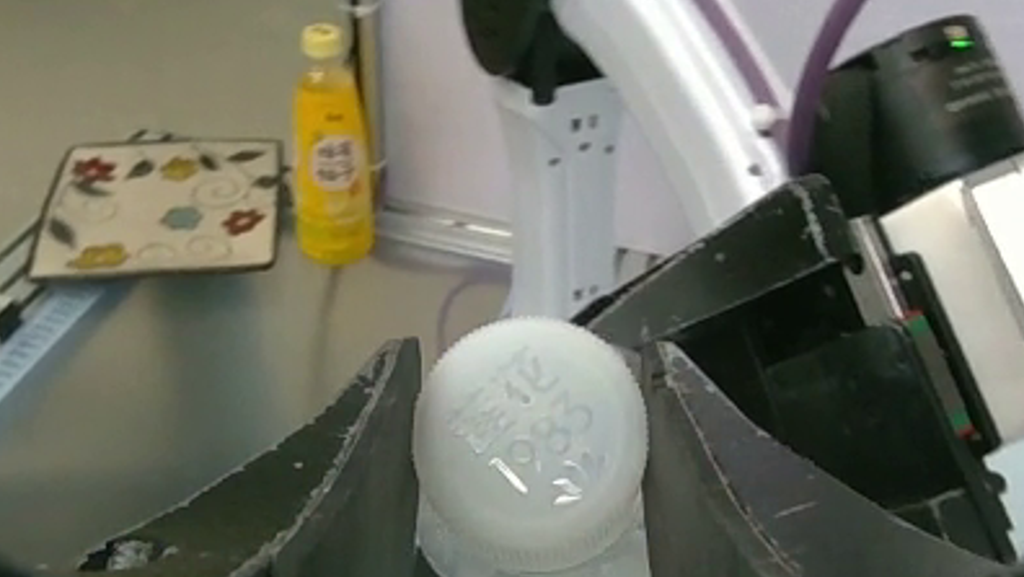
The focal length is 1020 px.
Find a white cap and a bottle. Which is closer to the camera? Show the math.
White cap: pixel (533, 407), depth ≈ 13.3 cm
Bottle: pixel (332, 141), depth ≈ 83.9 cm
Comparison: 13.3 < 83.9
Closer: white cap
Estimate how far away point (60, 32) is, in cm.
113.8
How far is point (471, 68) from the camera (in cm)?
88.6
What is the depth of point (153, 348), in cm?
81.8
